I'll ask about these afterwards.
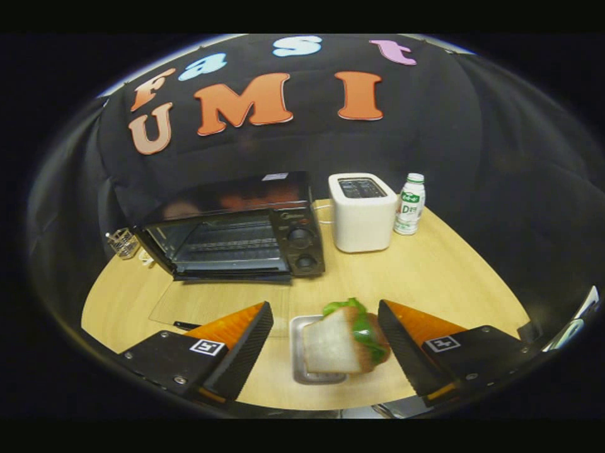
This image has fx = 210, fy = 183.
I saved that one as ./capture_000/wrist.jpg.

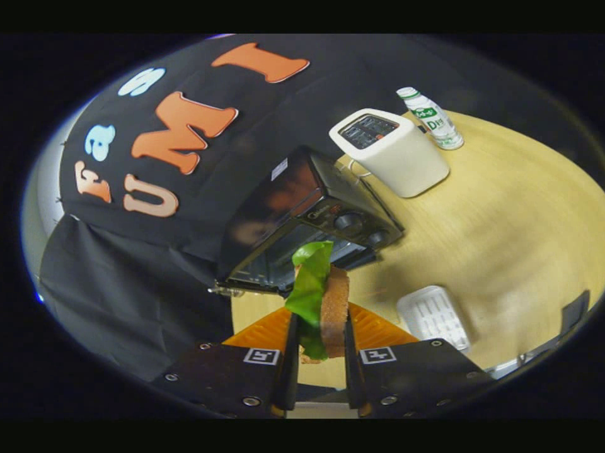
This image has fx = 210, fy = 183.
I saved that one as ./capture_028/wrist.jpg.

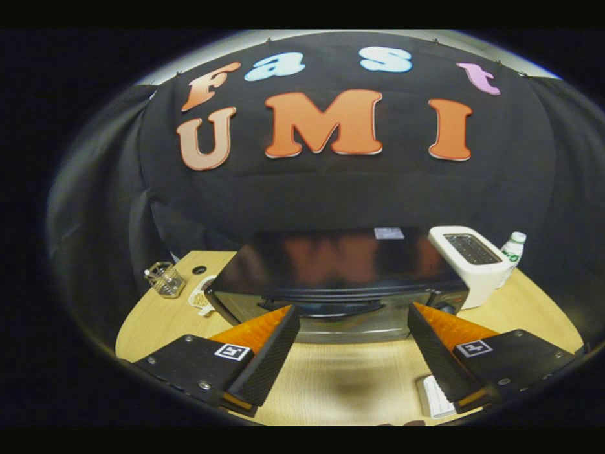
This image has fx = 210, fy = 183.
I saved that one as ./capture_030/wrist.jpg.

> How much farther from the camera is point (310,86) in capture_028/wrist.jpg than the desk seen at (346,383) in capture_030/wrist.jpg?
246 millimeters
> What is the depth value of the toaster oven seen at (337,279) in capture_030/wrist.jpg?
~268 millimeters
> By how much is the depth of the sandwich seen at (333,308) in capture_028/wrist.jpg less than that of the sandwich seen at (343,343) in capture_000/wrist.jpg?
47 millimeters
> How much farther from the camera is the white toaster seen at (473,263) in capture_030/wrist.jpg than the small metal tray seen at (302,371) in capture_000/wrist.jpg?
59 millimeters
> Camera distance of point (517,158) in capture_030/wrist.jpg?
~453 millimeters
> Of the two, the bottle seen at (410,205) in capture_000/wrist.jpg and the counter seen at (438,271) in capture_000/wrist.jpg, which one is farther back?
The bottle
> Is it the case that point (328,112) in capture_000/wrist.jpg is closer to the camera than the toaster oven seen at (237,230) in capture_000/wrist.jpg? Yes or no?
No
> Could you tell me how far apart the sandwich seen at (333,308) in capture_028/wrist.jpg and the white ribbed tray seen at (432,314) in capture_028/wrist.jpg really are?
~204 millimeters
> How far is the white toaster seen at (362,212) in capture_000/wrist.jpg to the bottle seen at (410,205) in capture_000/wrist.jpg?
~147 millimeters
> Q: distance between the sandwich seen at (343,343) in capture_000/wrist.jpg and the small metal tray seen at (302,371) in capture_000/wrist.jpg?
~136 millimeters
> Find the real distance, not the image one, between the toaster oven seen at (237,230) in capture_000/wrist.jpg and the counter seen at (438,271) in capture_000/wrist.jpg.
~498 millimeters
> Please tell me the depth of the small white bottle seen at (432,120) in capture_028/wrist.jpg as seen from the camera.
~269 millimeters
